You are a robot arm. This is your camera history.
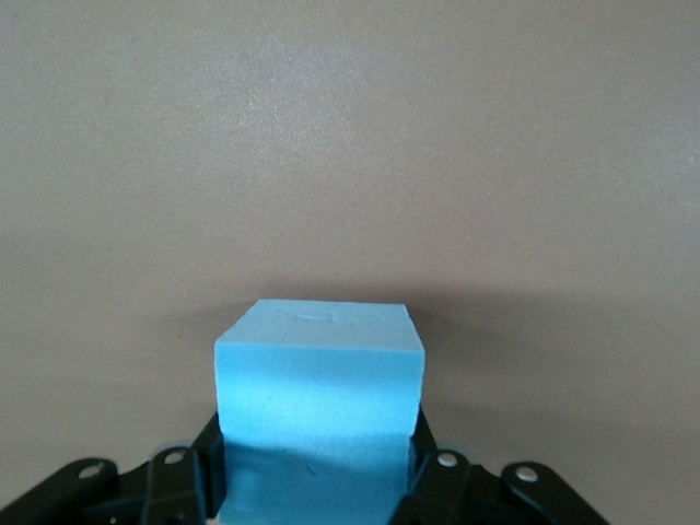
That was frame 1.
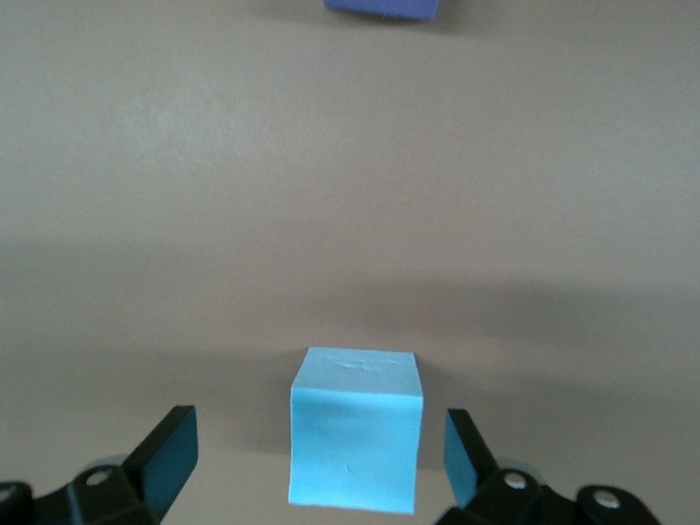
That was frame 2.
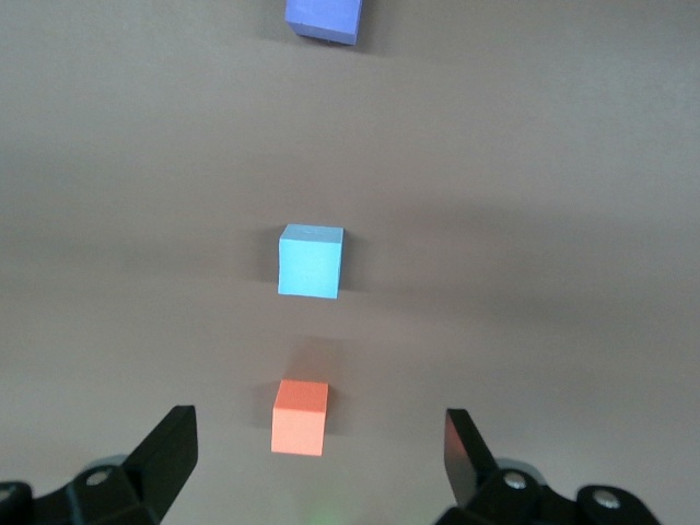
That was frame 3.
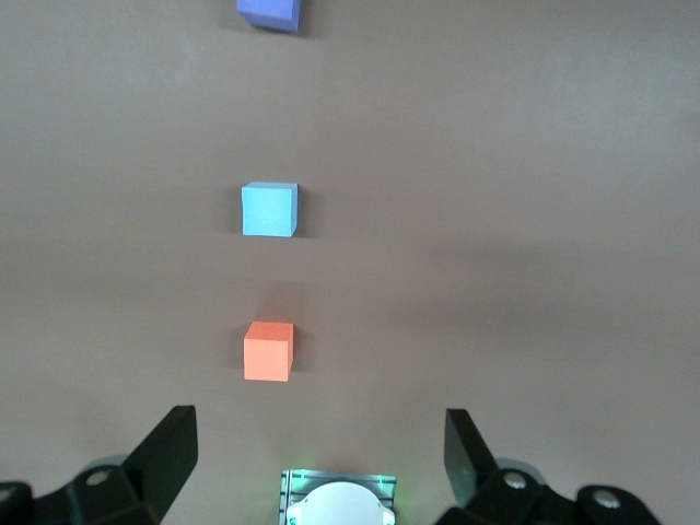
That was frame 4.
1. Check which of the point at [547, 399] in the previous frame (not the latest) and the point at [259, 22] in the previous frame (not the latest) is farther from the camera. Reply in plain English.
Between the point at [547, 399] in the previous frame (not the latest) and the point at [259, 22] in the previous frame (not the latest), the more distant from the lens is the point at [547, 399] in the previous frame (not the latest).
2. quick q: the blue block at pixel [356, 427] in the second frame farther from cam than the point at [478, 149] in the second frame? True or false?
False
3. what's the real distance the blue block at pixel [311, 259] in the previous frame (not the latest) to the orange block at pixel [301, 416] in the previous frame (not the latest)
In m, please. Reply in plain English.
Taking depth into account, the blue block at pixel [311, 259] in the previous frame (not the latest) and the orange block at pixel [301, 416] in the previous frame (not the latest) are 0.19 m apart.
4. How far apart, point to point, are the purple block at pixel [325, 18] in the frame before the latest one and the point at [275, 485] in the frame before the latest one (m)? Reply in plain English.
Straight-line distance, the purple block at pixel [325, 18] in the frame before the latest one to the point at [275, 485] in the frame before the latest one: 0.58 m.
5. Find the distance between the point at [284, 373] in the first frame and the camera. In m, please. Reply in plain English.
The scene depth at the point at [284, 373] in the first frame is 0.12 m.
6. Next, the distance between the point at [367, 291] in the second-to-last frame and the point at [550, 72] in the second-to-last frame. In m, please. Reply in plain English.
The point at [550, 72] in the second-to-last frame lies at a distance from the point at [367, 291] in the second-to-last frame of about 0.30 m.
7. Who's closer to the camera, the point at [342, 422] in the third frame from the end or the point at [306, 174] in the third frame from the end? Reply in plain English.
Of the two, the point at [342, 422] in the third frame from the end and the point at [306, 174] in the third frame from the end, the one nearest the camera is the point at [342, 422] in the third frame from the end.
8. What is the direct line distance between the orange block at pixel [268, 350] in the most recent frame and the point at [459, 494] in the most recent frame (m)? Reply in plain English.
The distance of the orange block at pixel [268, 350] in the most recent frame from the point at [459, 494] in the most recent frame is about 0.48 m.
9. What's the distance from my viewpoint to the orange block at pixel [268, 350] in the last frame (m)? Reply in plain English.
Along the camera's viewing axis, the orange block at pixel [268, 350] in the last frame is 0.58 m out.
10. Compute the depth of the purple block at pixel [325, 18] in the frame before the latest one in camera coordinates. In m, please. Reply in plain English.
Measured from the camera, the purple block at pixel [325, 18] in the frame before the latest one is 0.35 m away.
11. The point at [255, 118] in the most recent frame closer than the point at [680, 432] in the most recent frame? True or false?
True
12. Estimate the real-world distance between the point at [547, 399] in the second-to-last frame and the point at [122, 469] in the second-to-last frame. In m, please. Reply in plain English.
distance from the point at [547, 399] in the second-to-last frame to the point at [122, 469] in the second-to-last frame is roughly 0.55 m
